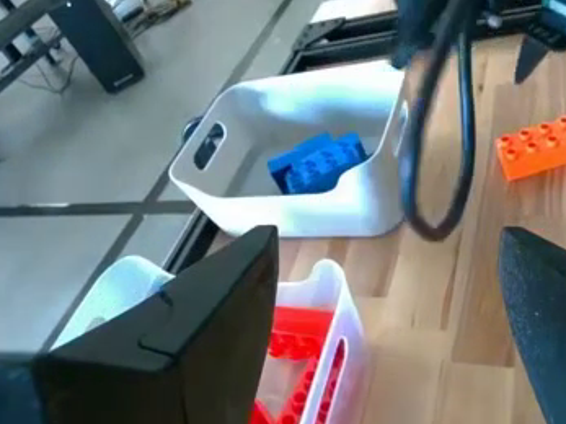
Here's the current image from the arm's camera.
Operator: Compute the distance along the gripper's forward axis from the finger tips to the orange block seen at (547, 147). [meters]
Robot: 0.281 m
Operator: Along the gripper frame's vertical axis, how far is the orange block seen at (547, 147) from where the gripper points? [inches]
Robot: down by 2.8 in
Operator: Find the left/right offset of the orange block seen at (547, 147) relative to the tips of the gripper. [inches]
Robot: right by 5.4 in
